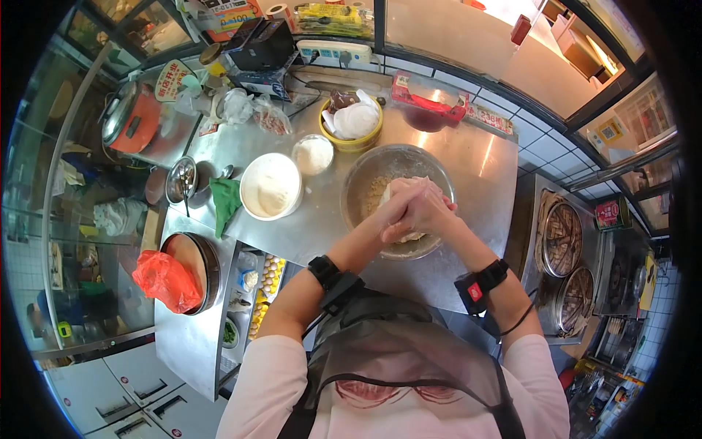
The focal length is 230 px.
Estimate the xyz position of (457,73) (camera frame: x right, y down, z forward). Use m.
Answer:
(0.314, -0.396, 0.478)

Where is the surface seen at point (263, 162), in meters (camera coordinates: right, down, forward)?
(-0.223, -0.145, 0.578)

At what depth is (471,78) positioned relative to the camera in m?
0.470

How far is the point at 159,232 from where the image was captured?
2.360 ft

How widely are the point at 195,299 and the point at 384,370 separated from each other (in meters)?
0.700

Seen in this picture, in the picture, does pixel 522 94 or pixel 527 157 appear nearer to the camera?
pixel 522 94

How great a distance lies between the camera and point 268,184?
62.5cm

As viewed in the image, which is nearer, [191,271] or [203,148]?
[191,271]

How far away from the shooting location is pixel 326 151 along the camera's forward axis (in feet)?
1.947

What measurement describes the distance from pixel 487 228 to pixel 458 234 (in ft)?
1.056

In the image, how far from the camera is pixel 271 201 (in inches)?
24.73

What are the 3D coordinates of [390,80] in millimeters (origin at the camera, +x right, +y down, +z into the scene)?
(138, -413, 590)

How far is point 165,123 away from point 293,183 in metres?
0.789

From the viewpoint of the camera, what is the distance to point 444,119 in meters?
0.597

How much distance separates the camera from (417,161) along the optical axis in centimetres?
53.7

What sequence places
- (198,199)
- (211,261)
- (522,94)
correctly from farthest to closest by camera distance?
1. (198,199)
2. (211,261)
3. (522,94)

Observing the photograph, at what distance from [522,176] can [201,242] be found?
50.95 inches

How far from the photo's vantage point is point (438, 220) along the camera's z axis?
333mm

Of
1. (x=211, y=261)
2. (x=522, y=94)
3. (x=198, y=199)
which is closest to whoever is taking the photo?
(x=522, y=94)

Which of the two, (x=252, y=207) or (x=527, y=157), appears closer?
(x=252, y=207)

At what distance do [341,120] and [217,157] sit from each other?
18.41 inches

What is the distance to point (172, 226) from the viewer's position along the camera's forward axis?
2.272 ft

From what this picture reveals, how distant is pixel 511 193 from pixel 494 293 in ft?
1.358
